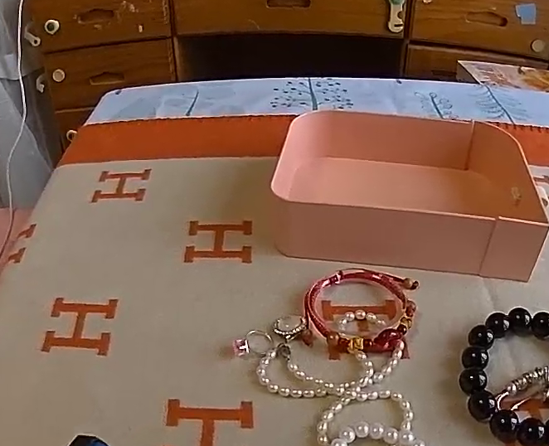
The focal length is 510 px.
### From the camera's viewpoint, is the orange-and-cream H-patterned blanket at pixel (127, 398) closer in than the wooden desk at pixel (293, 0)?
Yes

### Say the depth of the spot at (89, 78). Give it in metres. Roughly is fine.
Roughly 1.13 m

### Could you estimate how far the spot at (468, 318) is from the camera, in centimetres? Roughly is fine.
Roughly 29 cm

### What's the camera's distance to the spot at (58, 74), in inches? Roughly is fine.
Roughly 44 in

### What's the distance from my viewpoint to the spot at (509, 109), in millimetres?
Roughly 517 mm

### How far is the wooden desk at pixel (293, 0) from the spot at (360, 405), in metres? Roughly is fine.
Roughly 0.93 m

